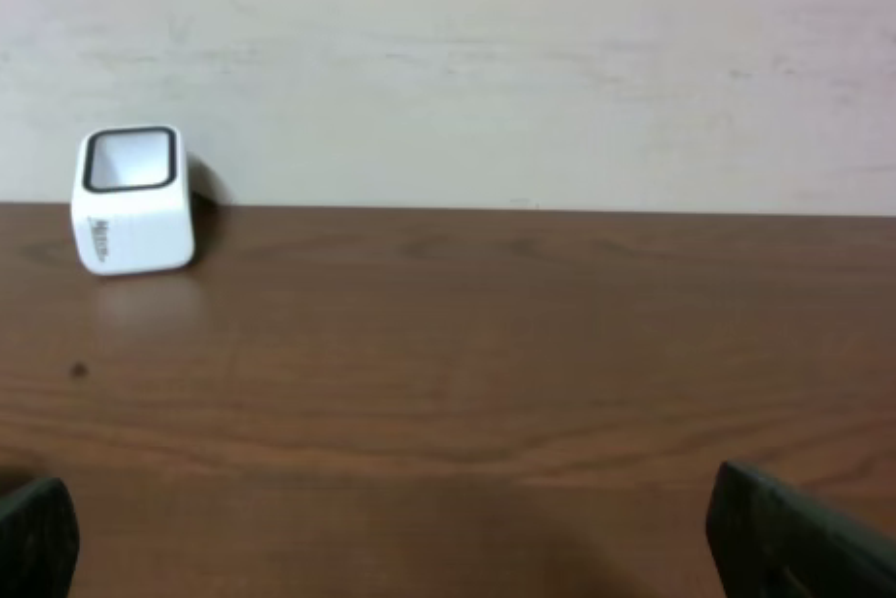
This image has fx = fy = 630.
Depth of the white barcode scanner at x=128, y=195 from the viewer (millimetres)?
472
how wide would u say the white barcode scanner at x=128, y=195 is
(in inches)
3.4
